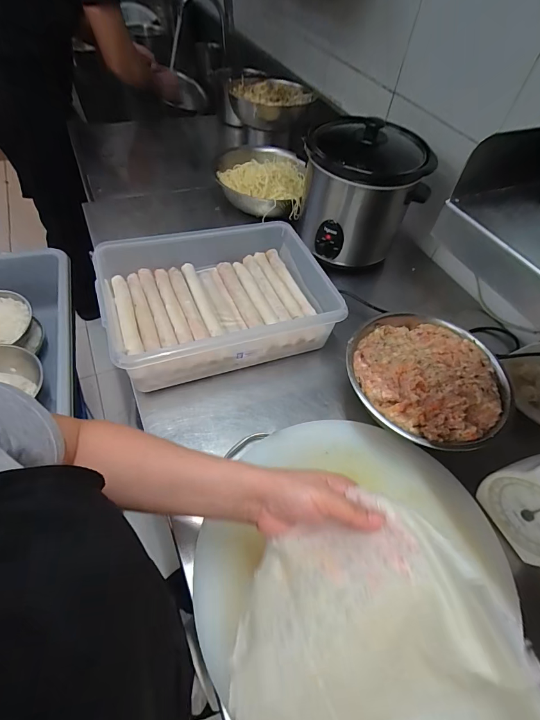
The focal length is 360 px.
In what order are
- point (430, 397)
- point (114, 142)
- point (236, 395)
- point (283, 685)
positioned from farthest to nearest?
1. point (114, 142)
2. point (236, 395)
3. point (430, 397)
4. point (283, 685)

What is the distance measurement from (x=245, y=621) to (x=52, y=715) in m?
0.152

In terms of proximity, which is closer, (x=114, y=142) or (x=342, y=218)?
(x=342, y=218)

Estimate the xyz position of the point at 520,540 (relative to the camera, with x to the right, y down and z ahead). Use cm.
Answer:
(31.8, 22.9, 45.5)

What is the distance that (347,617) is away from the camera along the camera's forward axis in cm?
26.9

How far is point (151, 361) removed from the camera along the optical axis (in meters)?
0.476

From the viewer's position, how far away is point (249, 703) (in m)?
0.257

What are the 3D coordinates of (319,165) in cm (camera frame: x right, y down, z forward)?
(8.5, -33.8, 62.8)

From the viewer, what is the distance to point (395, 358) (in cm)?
55.1

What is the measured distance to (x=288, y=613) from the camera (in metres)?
0.276

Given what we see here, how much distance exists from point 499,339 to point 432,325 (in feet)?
0.687

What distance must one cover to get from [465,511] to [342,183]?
21.87 inches

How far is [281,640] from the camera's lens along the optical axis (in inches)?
10.48

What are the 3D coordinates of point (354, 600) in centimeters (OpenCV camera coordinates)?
(6.4, 18.2, 27.2)

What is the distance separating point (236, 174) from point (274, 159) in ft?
0.458

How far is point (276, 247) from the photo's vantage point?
71.7cm

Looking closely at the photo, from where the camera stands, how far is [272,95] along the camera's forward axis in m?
0.994

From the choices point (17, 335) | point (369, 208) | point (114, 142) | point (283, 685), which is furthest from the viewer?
point (114, 142)

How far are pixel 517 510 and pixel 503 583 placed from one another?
8.8 centimetres

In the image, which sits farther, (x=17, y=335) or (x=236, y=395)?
(x=17, y=335)

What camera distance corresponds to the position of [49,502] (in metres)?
0.198

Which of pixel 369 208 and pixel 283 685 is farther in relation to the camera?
pixel 369 208

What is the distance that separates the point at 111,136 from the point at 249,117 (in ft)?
1.452
